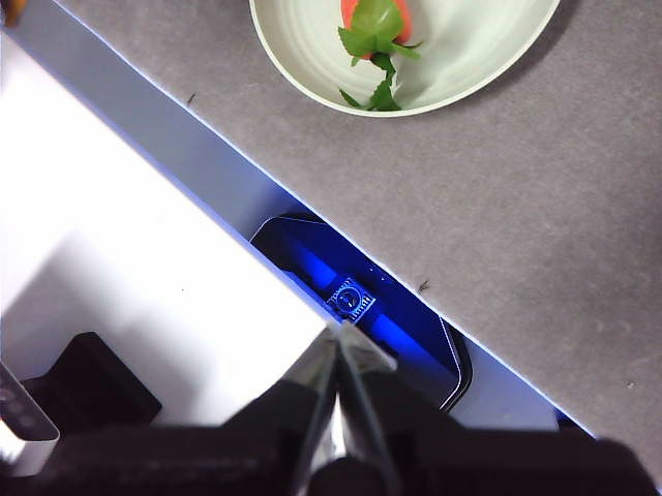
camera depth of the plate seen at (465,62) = 29.2 cm
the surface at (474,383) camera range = 100.2 cm
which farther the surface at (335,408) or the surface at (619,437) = the surface at (619,437)
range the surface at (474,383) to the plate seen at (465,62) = 84.6 cm
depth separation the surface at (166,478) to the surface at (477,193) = 23.9 cm
